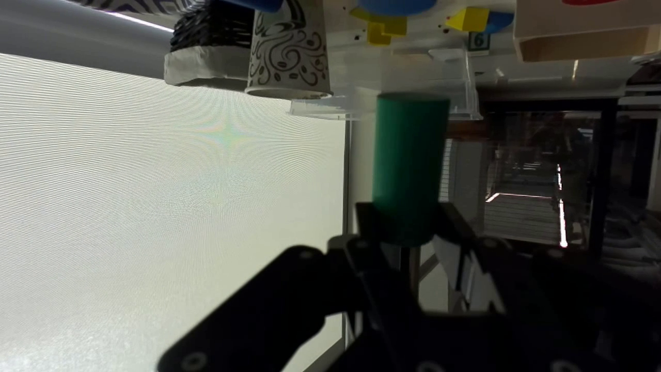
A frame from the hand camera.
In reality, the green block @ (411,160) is 3 cm wide.
